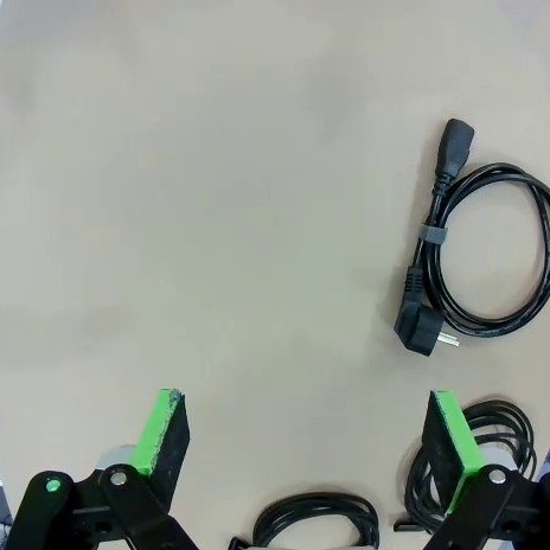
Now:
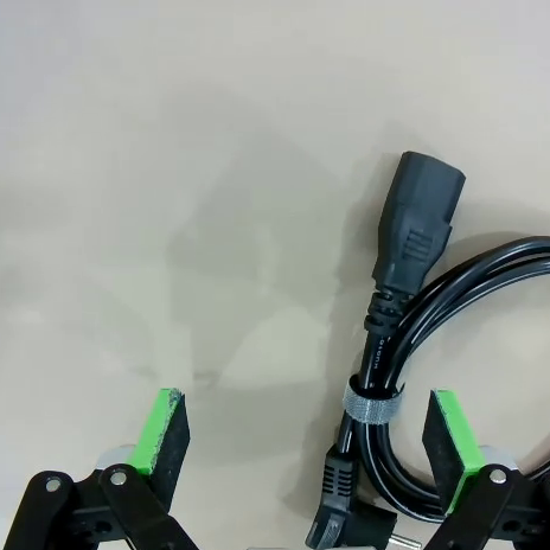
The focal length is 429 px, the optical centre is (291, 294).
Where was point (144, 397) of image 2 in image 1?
[316, 228]
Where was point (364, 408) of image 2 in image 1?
[433, 231]
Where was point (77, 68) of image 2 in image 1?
[308, 56]
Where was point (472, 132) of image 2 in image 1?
[475, 115]
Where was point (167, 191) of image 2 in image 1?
[348, 121]
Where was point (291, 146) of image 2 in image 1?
[402, 111]
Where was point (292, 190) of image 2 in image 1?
[401, 130]
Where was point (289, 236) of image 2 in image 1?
[399, 150]
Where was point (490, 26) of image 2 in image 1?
[484, 69]
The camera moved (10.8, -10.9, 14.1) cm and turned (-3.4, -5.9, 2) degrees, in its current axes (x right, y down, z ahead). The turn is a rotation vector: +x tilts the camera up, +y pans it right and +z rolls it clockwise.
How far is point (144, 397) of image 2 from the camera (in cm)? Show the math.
Same point in image 1: (316, 228)
Lens distortion: too large to triangulate
Depth ≈ 16.4 cm
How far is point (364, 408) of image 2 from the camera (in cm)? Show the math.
Same point in image 1: (433, 231)
Lens distortion: too large to triangulate
Depth ≈ 14.9 cm
